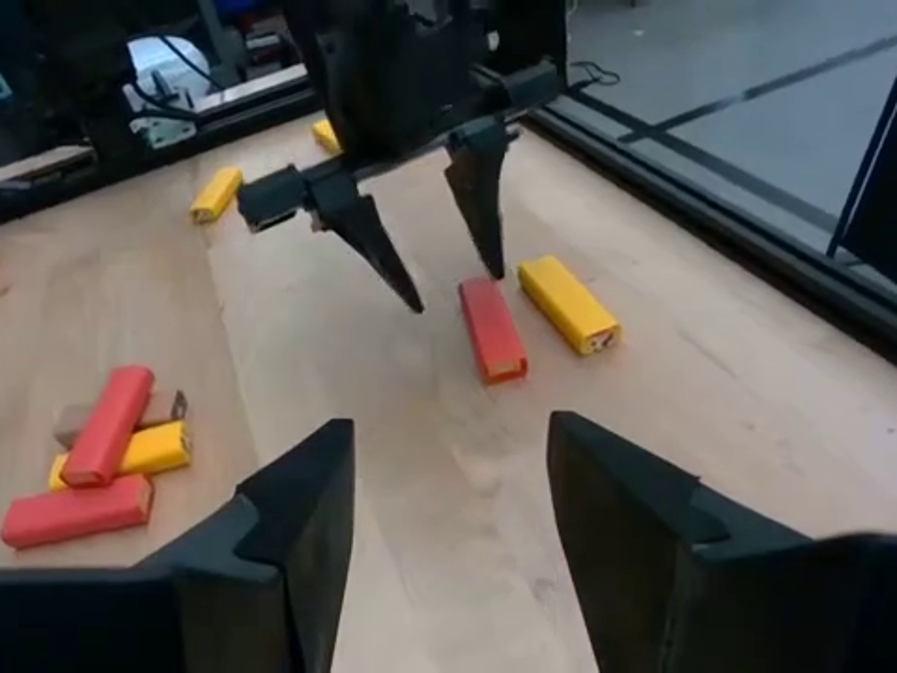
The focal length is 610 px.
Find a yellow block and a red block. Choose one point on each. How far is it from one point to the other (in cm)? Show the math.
Yellow block: at (591, 329), depth ≈ 31.6 cm
Red block: at (499, 354), depth ≈ 32.1 cm
Gap in the image plane ≈ 4.8 cm
Depth gap = 32.1 − 31.6 = 0.5 cm
Total distance = √(gap in the image plane² + depth gap²) = √(4.8² + 0.5²) = 4.8 cm
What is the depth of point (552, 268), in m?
0.359
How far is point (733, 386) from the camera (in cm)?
29.0
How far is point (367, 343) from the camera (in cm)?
37.0
